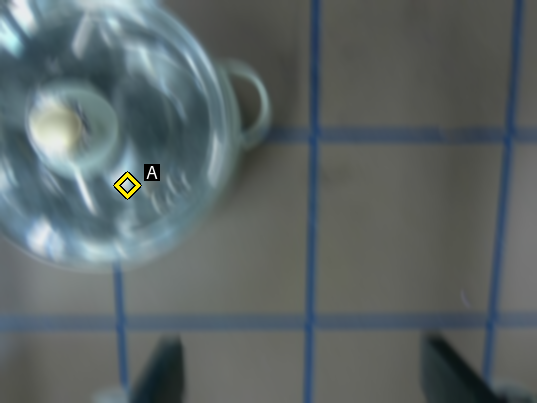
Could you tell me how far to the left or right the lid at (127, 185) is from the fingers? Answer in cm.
14.8 to the left
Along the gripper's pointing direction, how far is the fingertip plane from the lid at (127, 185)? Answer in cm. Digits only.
21.2
